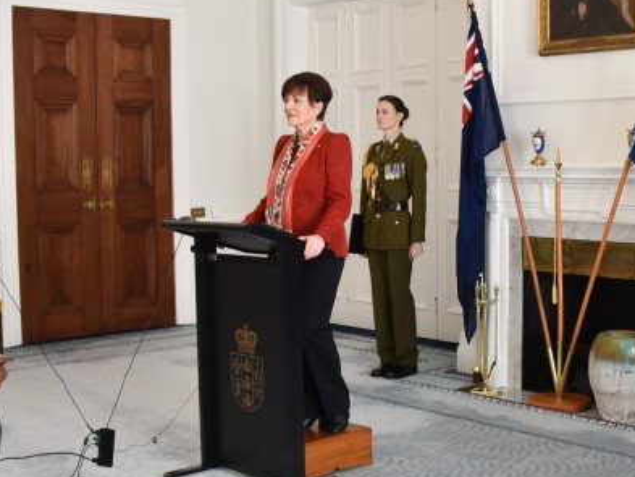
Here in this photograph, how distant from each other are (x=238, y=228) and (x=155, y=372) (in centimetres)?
274

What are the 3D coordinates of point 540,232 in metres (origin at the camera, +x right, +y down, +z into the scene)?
(1.13, -0.03, 5.62)

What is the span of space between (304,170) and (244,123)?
4.29 meters

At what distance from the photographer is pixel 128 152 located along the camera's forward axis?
25.6 feet

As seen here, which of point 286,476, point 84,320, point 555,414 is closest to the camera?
point 286,476

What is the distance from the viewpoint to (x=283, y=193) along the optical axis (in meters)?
4.19

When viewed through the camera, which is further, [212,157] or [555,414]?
[212,157]

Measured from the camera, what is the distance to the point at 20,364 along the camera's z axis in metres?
6.75

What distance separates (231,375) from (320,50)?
419 centimetres

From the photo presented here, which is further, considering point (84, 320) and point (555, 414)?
point (84, 320)

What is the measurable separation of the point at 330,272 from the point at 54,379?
2.70 meters

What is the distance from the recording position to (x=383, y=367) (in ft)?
20.3

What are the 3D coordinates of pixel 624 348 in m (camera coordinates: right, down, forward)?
(1.40, 0.50, 4.99)

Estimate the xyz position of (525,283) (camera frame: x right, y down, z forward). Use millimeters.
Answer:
(1082, 235, 5750)

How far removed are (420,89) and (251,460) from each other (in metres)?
3.52

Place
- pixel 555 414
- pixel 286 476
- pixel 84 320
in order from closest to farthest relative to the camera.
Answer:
pixel 286 476 < pixel 555 414 < pixel 84 320

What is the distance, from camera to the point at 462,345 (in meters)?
6.19

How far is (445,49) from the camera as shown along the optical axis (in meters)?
6.91

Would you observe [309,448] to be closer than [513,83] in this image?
Yes

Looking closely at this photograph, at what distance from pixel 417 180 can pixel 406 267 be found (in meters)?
0.49

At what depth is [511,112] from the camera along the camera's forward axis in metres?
5.76

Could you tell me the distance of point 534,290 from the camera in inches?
226

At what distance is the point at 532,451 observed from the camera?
4.55m
